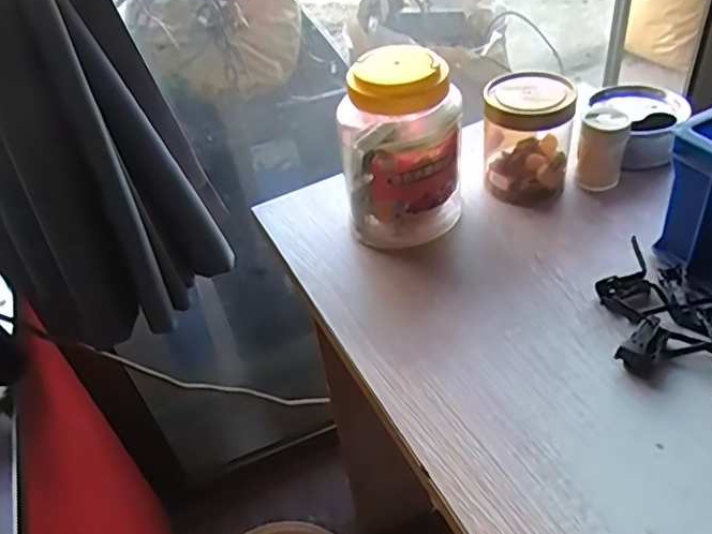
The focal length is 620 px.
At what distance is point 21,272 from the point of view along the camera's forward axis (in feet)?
2.756

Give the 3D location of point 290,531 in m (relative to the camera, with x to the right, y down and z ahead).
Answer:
(-0.100, 0.402, 0.953)

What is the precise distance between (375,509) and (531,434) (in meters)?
0.832

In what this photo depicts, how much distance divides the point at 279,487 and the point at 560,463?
0.968 meters

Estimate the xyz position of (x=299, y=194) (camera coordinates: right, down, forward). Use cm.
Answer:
(-6.2, -8.0, 68.7)

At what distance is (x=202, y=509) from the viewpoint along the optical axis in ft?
4.111

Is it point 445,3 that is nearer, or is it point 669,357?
point 669,357

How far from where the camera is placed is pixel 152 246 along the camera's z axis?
662mm

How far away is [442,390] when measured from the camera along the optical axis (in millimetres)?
481

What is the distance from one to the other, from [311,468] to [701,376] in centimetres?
97.5

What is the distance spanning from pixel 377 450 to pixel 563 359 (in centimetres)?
81.6

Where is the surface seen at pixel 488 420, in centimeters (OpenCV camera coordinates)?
(9.6, 11.2, 45.3)

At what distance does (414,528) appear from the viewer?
111.7 centimetres

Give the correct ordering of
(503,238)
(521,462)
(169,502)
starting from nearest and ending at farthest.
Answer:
(521,462) → (503,238) → (169,502)

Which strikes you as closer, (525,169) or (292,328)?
(525,169)

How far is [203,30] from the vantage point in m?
1.004

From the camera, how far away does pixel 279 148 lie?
1.244 m

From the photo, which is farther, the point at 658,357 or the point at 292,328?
the point at 292,328

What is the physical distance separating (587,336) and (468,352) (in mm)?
96

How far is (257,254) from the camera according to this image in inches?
42.26

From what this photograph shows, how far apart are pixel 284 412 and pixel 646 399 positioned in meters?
0.998

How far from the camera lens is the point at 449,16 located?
4.262 ft

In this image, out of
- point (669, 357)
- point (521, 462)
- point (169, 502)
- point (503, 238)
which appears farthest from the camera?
point (169, 502)
